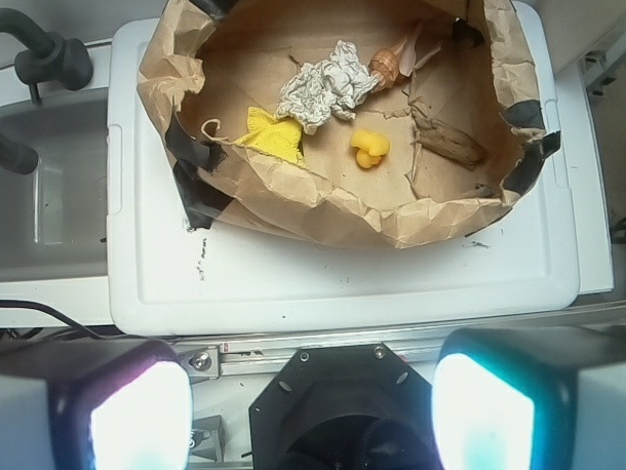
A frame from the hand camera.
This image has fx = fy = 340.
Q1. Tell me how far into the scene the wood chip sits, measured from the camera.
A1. approximately 0.289 m

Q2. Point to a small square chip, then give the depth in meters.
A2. not in view

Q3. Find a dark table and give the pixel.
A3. not found

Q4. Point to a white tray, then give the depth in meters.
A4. [327, 277], 0.295 m

